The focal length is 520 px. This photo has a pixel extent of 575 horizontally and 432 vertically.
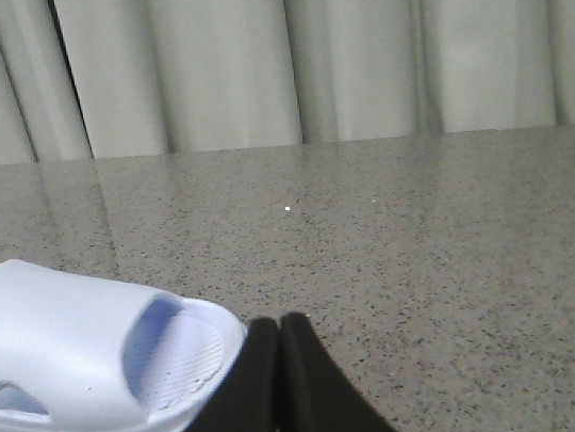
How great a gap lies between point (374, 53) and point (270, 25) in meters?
0.12

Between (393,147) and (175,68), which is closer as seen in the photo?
(393,147)

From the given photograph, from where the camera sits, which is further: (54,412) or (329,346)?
(329,346)

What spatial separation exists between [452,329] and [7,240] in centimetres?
35.8

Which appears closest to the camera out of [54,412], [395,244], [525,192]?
[54,412]

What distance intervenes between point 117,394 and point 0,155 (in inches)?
22.33

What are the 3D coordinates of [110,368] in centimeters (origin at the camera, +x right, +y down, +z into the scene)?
(-6.9, 6.0, 20.5)

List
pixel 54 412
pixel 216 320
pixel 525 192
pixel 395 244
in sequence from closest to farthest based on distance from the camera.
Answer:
pixel 54 412, pixel 216 320, pixel 395 244, pixel 525 192

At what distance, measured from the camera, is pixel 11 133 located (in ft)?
2.13

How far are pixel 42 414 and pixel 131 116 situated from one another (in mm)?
475

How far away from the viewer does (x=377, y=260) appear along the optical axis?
343 mm

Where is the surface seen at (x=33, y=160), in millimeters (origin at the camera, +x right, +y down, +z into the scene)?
(-323, -71, 664)

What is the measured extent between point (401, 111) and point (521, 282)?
347 mm

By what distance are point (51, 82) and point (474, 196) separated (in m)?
0.49

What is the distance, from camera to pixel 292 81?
1.996ft

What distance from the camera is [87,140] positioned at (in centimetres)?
65.2

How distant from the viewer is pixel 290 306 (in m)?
0.30

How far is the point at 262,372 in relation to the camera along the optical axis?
0.09m

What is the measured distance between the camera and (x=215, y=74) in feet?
2.02

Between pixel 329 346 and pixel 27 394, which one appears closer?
pixel 27 394

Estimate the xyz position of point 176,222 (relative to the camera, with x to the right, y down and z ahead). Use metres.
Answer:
(-0.093, 0.005, 0.436)

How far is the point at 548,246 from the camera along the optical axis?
1.115ft

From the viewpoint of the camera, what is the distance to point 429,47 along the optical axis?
599 millimetres
